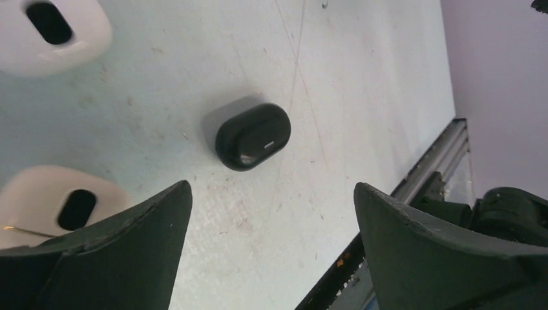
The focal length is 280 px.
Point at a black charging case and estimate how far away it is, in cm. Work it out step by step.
Pixel: (254, 134)
Edges: (238, 114), (267, 157)
Apparent size = sqrt((267 - 238)^2 + (157 - 114)^2) = 52 px
Real size ≈ 3.7 cm
Depth = focal length * real size / apparent size = 280 * 3.7 / 52 = 19.9 cm
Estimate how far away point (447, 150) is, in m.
0.539
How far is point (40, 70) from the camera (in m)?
0.123
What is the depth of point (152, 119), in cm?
17.1
